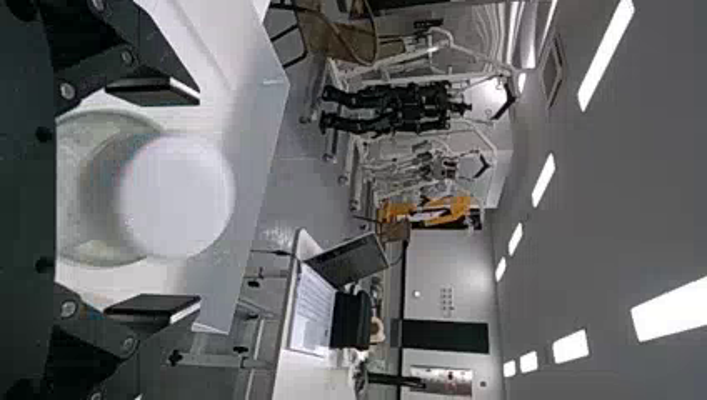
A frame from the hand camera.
Give the depth of the spot at (80, 234) relative to the camera.
Answer:
12.8 centimeters
Checking: how far is the spot at (82, 177) from my camera right now?
Answer:
12.7 centimeters
What's the distance from my viewpoint to the spot at (99, 240)?
Answer:
13.0 centimeters
What's the depth to the spot at (105, 194)?
Answer:
12.7 centimeters
